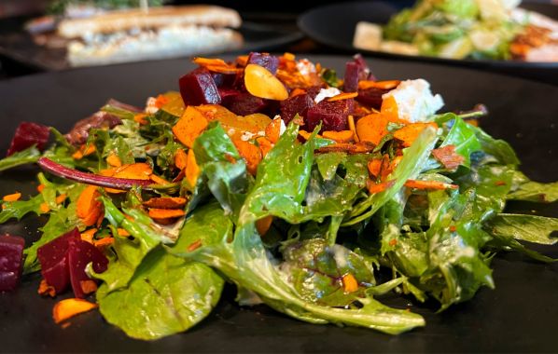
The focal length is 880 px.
Length of the bread slice located at x=149, y=20?
Answer:
Around 138 millimetres.
Which one is farther, camera-wise: the bread slice located at x=149, y=20 or the red beet piece located at x=57, y=260?
Answer:
The bread slice.
